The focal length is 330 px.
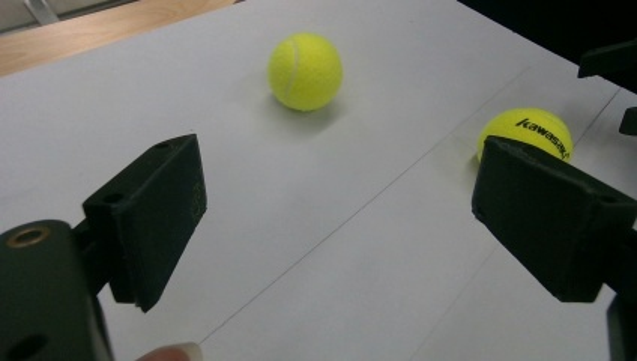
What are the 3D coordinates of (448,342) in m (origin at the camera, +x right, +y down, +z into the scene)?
(0.084, 0.104, 0.208)

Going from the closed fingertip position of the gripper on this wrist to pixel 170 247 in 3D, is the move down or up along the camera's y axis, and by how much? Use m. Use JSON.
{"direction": "down", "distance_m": 0.021}

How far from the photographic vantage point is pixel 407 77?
1.183 feet

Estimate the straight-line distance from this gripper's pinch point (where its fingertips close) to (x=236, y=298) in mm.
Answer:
138

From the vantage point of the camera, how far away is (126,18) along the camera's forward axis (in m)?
0.397

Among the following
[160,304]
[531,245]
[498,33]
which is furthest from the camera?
[498,33]

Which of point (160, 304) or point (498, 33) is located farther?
point (498, 33)

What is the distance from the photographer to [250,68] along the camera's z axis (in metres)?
0.336

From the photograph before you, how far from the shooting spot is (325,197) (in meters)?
0.258

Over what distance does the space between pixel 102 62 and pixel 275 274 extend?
27.3 cm

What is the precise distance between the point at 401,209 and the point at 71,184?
0.249 metres

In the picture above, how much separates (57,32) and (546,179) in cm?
48.5

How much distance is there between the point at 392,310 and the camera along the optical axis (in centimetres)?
21.5

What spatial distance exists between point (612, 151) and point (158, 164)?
1.406 ft

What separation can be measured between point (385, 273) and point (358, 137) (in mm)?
126

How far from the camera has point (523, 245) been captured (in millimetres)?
82

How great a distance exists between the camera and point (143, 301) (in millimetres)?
72

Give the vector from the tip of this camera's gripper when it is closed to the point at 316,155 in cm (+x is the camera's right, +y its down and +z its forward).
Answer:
(-0.7, -1.7, 17.3)

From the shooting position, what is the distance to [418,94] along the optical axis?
0.346 m

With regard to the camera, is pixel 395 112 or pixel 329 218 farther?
pixel 395 112

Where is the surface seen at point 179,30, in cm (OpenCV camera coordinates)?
(-15.4, -16.6, 35.9)

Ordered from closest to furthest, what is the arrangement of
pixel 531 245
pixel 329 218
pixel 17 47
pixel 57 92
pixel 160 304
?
pixel 531 245
pixel 160 304
pixel 329 218
pixel 57 92
pixel 17 47

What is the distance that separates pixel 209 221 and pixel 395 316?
5.64 inches

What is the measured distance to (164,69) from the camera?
320 millimetres

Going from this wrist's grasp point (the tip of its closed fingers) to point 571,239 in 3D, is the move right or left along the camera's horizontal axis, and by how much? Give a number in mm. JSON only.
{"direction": "right", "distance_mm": 49}

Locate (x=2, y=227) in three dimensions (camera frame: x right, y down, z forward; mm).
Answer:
(-206, 31, 211)
